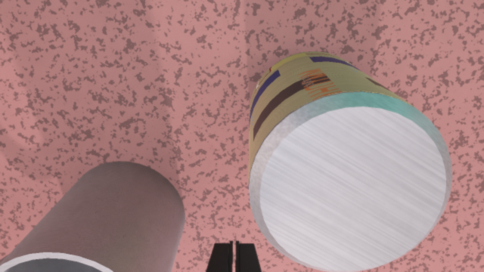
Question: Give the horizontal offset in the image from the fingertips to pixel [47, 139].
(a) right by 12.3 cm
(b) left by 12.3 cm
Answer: b

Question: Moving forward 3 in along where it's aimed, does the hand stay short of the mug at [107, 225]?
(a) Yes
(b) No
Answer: b

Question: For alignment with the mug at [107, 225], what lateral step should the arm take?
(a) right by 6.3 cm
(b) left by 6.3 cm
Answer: b

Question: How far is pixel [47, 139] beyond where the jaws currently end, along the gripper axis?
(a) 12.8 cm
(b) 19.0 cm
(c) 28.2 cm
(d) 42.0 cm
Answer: a

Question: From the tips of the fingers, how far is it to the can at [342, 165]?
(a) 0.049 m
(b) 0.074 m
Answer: a

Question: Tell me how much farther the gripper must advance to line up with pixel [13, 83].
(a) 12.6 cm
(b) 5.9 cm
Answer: a

